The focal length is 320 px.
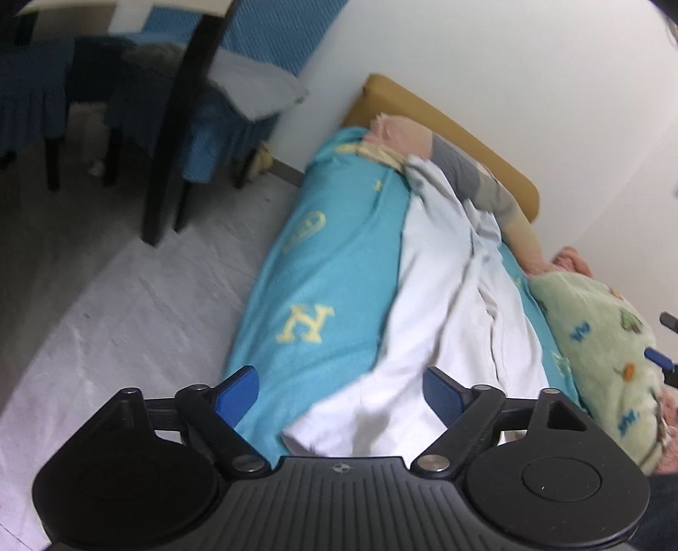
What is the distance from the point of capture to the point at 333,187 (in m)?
0.559

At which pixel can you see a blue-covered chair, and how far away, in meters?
[211,134], 0.633 meters

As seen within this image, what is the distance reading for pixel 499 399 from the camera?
0.088 meters

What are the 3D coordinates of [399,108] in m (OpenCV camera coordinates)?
(0.197, -0.637, 0.917)

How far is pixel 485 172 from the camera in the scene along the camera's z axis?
2.670ft

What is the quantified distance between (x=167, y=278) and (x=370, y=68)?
102.9cm

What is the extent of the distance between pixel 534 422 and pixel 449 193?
616 millimetres

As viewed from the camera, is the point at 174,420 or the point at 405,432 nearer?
the point at 174,420

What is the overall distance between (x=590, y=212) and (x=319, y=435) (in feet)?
5.183

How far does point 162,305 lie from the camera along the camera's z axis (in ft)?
2.204

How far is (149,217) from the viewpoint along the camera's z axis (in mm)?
698

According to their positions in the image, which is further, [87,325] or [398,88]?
[398,88]

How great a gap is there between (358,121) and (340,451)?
1.047 meters

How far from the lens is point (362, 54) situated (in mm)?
939

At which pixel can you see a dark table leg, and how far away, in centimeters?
(178, 127), 55.1 centimeters

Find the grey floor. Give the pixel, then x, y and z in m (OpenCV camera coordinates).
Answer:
(127, 305), at (-0.501, 0.021, 0.617)

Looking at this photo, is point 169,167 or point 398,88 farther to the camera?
point 398,88

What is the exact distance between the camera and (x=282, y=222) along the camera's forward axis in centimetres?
110.5

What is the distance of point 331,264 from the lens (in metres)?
0.377

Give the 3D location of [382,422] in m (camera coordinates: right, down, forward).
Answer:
(0.036, 0.109, 0.257)
